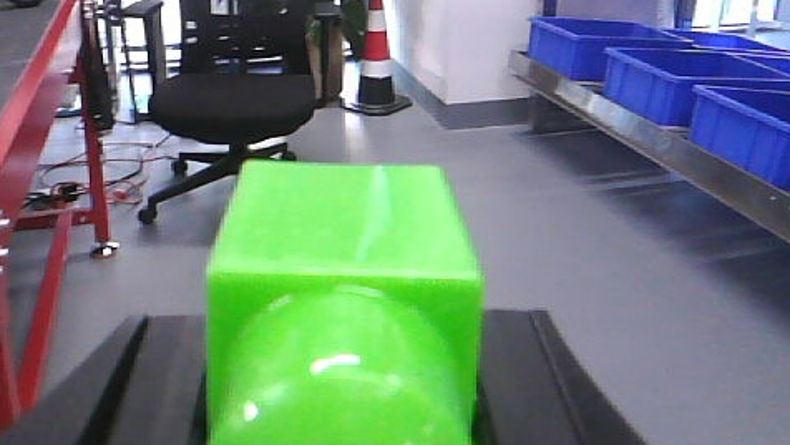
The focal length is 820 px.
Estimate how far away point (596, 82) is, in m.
2.684
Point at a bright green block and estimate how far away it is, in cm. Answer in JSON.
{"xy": [347, 278], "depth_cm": 8.8}
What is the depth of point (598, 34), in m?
2.899
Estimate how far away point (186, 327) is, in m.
0.105
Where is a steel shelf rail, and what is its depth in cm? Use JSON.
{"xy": [785, 215], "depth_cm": 181.7}
